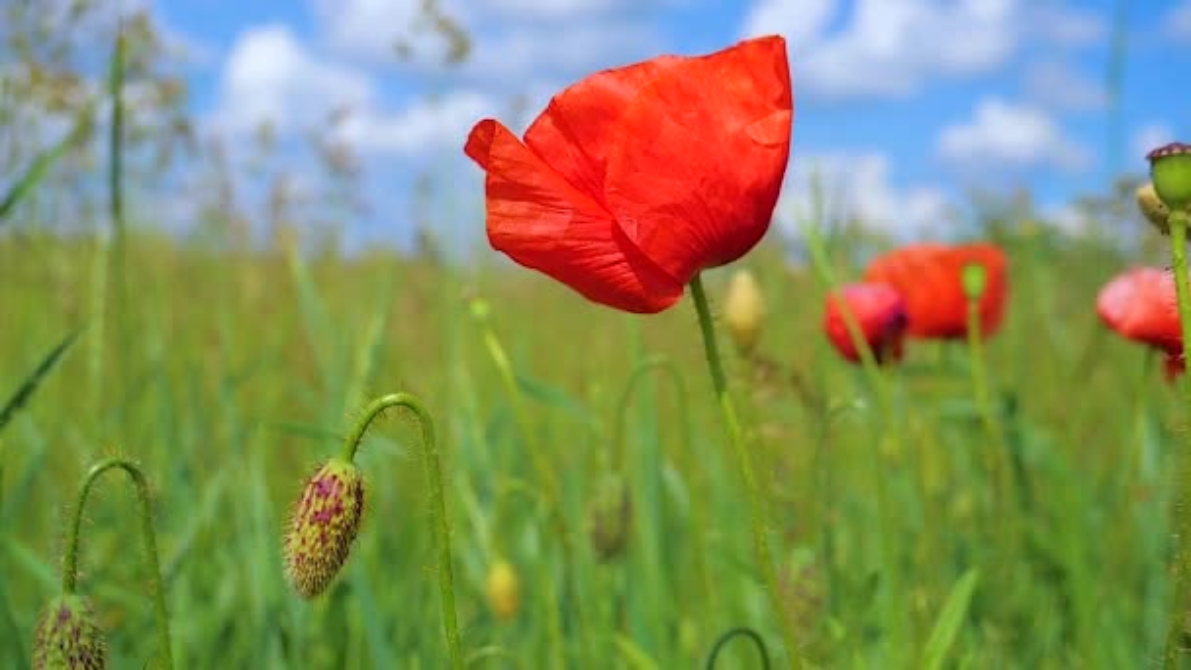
Input: Could you estimate how far the poppy petal @ column 704, row 157 is from the camera?
Output: 0.322 meters, roughly.
Input: Estimate the camera's range to the red poppy flower @ column 641, row 175.
Output: Approximately 0.319 meters.
Input: How far into the scene is the green seed pod @ column 324, row 526, counting from the camera?
Output: Around 0.315 meters.
Input: The point at column 616, row 157 is how far from the camera?
Output: The camera is 0.318 meters from the point at column 616, row 157.
Input: Tell me the distance between the green seed pod @ column 324, row 526 and the red poppy flower @ column 641, row 175.
Output: 0.074 meters
Input: How far off is the point at column 322, row 520 from whoever took this picture?
Output: Close to 0.314 meters.
Input: Find the distance between the point at column 341, row 478 and the camera.
Output: The depth is 0.316 meters.
Input: Give me the range from the camera to the point at column 741, row 145.
Output: Its depth is about 0.319 meters.
